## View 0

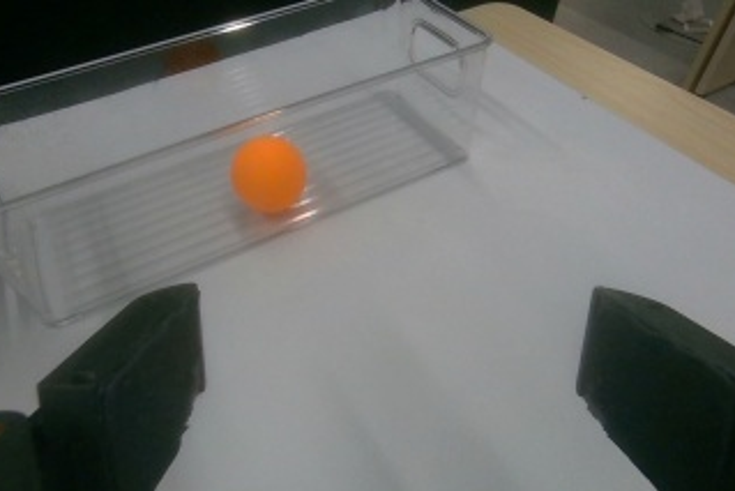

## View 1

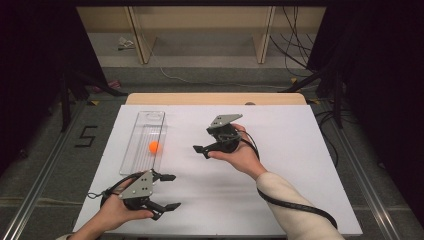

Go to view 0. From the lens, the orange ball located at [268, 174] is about 24.2 cm away.
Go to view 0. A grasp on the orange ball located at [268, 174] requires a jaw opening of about 3.6 cm.
